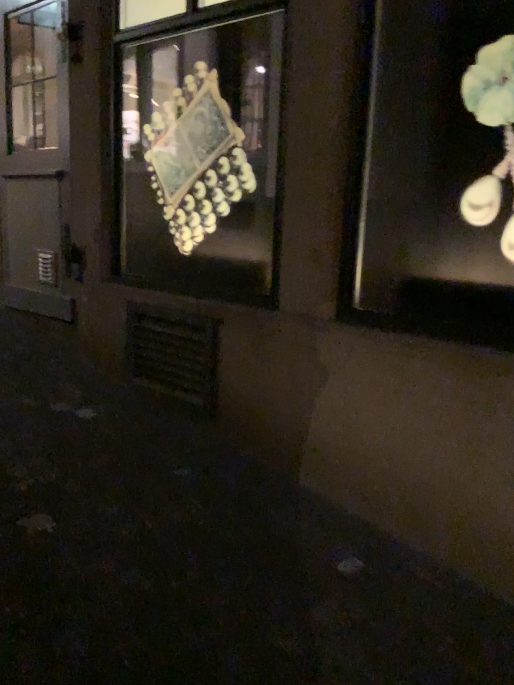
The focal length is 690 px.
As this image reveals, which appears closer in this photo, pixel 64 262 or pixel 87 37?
pixel 87 37

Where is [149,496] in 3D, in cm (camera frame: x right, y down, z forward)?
(-39, 56, 248)

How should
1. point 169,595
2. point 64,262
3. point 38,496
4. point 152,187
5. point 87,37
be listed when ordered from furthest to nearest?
1. point 64,262
2. point 87,37
3. point 152,187
4. point 38,496
5. point 169,595

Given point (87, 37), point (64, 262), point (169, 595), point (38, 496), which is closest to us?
point (169, 595)

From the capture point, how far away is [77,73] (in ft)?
12.1

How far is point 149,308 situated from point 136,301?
4.4 inches

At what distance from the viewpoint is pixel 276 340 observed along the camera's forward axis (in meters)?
2.72

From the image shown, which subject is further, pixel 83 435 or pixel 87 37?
pixel 87 37

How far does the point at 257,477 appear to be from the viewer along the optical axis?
2.72 m

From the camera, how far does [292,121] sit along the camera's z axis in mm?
2539

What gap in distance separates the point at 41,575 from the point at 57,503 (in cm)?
41

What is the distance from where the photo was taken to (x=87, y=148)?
366 centimetres

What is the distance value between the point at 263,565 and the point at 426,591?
19.8 inches

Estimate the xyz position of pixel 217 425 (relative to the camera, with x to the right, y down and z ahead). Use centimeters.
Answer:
(-17, 36, 301)

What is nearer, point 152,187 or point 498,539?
point 498,539

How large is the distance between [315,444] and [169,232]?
1257mm

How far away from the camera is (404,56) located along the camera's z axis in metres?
2.30

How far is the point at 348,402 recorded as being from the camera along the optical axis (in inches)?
97.8

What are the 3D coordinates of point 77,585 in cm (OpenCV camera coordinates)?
(-51, 69, 195)

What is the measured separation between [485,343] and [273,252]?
94cm

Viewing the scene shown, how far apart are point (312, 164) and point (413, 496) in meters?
1.23

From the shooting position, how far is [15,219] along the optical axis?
4266 mm

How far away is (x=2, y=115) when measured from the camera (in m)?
4.25
